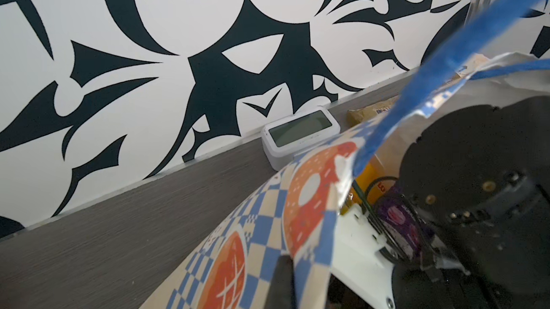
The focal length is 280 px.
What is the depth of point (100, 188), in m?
0.511
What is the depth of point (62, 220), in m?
0.455
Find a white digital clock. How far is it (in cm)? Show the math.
Position in the image: (301, 130)
Edge pixels: (265, 152), (329, 112)
Apparent span = √((329 - 265)² + (152 - 112)²) = 75 px
Real span ≈ 14.4 cm
Depth = focal length · real span / apparent span = 280 · 14.4 / 75 = 53.8 cm
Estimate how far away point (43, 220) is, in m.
0.488
